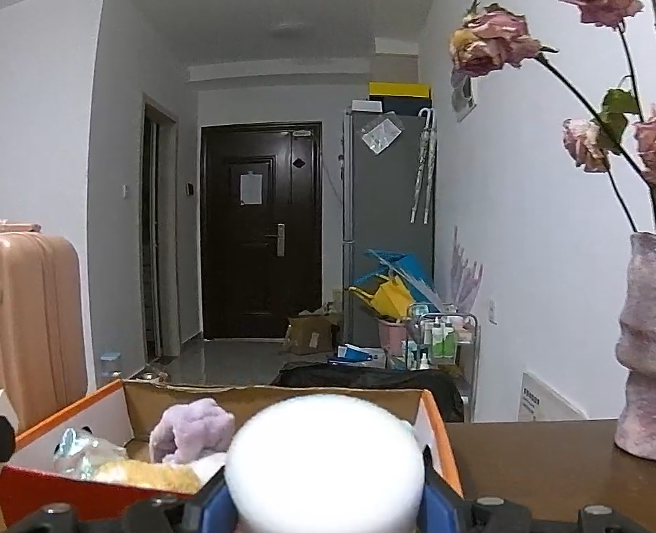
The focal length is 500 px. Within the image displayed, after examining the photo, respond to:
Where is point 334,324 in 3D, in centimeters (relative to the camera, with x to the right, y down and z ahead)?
(5.2, 50.5, 429.3)

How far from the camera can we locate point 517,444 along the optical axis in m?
0.50

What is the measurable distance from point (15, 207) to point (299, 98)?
294.4 centimetres

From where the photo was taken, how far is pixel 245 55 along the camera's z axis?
14.163ft

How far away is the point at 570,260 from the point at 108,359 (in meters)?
2.56

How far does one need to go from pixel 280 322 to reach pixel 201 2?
3.06m

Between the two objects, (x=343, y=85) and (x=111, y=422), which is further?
(x=343, y=85)

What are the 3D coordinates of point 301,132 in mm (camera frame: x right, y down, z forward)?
(-252, -1329, 4789)

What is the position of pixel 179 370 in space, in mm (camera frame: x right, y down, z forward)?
(-1161, 781, 3687)

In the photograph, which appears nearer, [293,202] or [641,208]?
[641,208]

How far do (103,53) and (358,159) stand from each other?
1727mm

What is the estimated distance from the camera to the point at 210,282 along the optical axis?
485.9cm

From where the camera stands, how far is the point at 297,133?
4.79 meters

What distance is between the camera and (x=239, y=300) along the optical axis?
4.87m

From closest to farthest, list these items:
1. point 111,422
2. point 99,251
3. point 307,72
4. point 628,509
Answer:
point 628,509, point 111,422, point 99,251, point 307,72

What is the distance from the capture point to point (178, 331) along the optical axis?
403.8 cm

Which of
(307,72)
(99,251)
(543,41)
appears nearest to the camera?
(543,41)

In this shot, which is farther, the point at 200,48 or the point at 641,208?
the point at 200,48

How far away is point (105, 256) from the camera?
2.86 meters

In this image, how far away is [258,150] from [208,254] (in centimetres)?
114.1

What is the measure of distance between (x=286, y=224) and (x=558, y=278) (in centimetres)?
376.4

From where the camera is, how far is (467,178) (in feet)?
7.37

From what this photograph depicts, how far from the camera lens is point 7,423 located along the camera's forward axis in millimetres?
161
